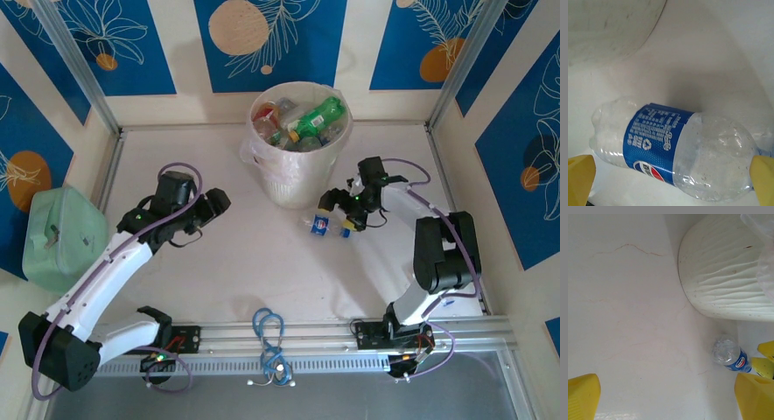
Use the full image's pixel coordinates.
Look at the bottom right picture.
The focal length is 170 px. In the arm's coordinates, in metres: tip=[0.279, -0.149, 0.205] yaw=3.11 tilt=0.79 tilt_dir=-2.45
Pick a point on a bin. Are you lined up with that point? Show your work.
Bin: pixel (730, 279)
Going straight down, the gripper lands at: (588, 348)
Error right in the image ≈ 0.170 m
Error up in the image ≈ 0.097 m
Image right, in the arm's axes = (cos(yaw), sin(yaw)) = (cos(3.11), sin(3.11)) = (-1.000, 0.032)
Image up, in the arm's axes = (-sin(yaw), cos(yaw)) = (-0.032, -1.000)
Move = error right × image right + error up × image up = 0.170 × (-1.000, 0.032) + 0.097 × (-0.032, -1.000) = (-0.173, -0.092) m
Target = tip + move = (0.279, -0.149) + (-0.173, -0.092) = (0.106, -0.241) m
Length of the move = √((-0.173)² + (-0.092)²) = 0.196 m
Lined up (within 0.02 m)? 0.196 ≥ 0.02, so no
